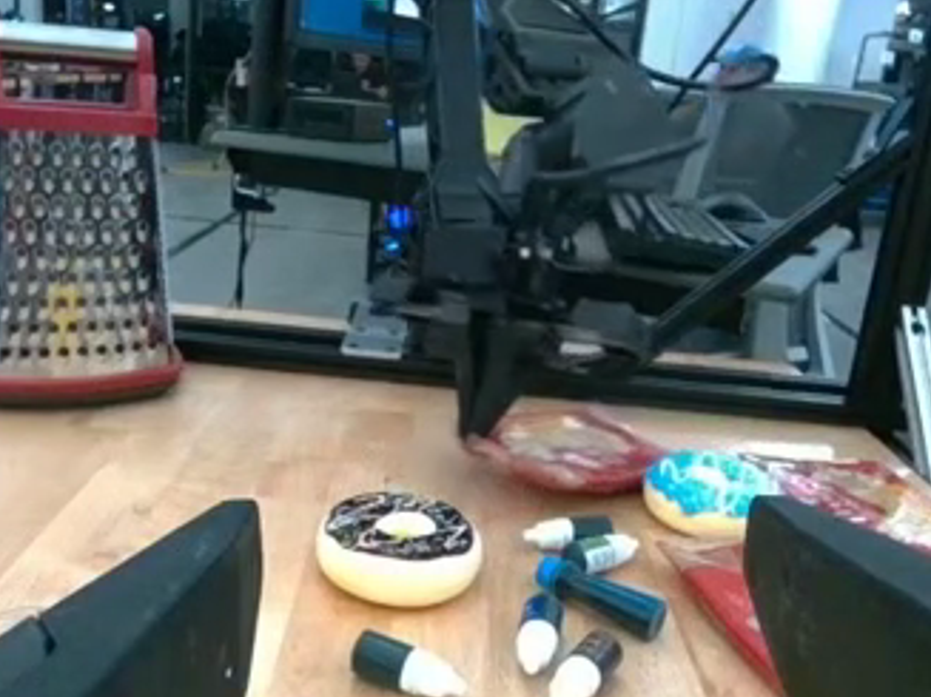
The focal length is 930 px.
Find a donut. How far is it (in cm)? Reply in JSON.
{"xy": [397, 541], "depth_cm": 45.1}
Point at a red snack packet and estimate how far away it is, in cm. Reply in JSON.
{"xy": [562, 448], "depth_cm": 60.9}
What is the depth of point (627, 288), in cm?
100.5
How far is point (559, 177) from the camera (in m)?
0.524
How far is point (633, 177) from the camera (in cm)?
51.9
